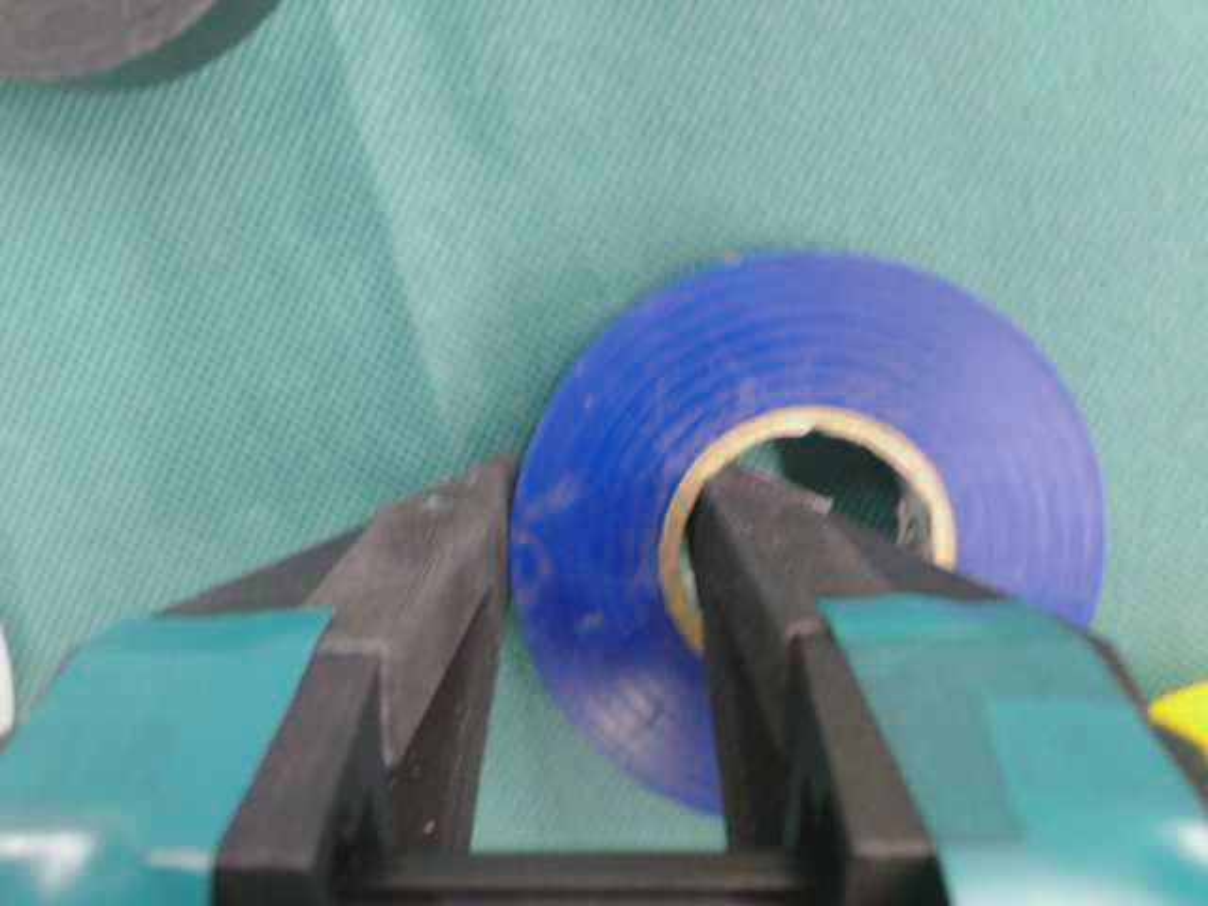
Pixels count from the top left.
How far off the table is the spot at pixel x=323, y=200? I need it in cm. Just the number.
0.0
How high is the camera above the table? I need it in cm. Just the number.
16.5
